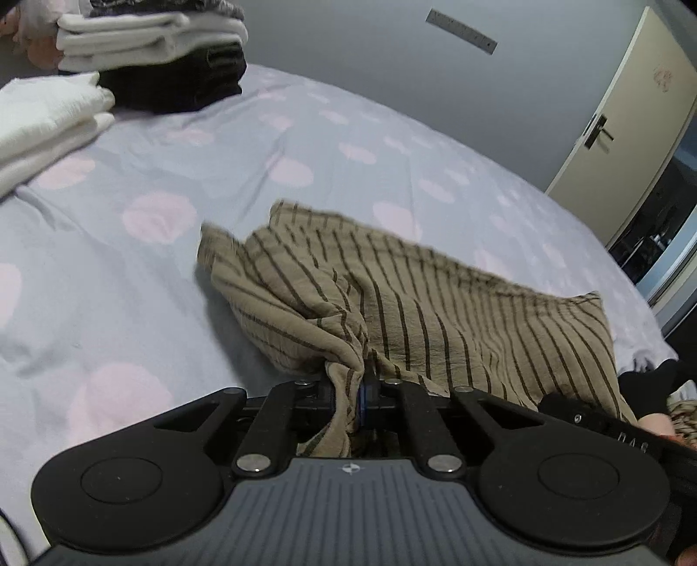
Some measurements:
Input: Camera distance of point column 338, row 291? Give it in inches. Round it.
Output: Depth: 6 inches.
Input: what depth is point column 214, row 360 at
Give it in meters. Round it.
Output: Approximately 0.18 meters.
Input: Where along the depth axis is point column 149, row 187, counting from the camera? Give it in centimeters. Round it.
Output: It's 26 centimeters away.
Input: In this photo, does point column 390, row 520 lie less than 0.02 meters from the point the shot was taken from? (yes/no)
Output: No.
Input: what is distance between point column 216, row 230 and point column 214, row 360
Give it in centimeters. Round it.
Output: Around 8 centimeters.
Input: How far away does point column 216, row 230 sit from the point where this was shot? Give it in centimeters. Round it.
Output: The camera is 19 centimeters from point column 216, row 230.
